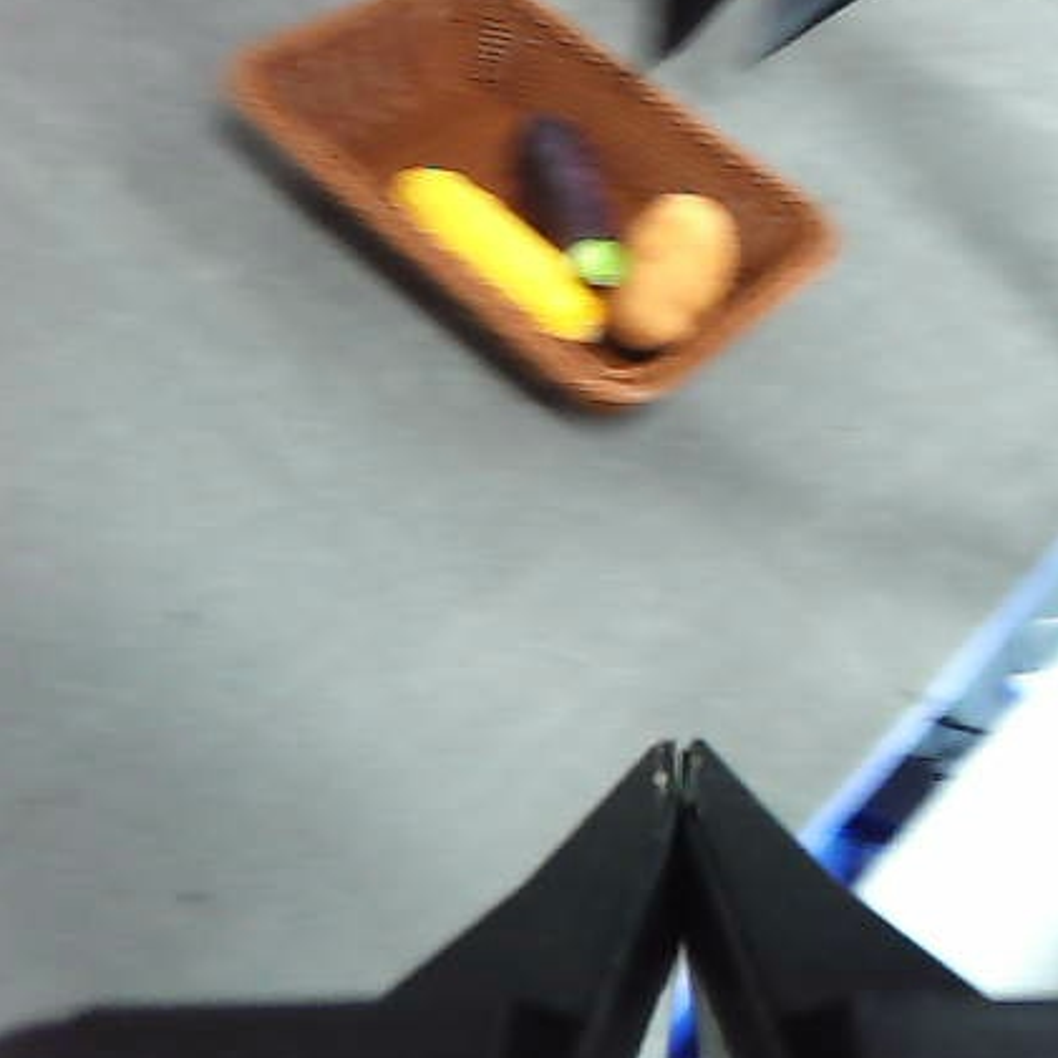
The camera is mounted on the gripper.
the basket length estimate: 27.8 cm
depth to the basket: 65.9 cm
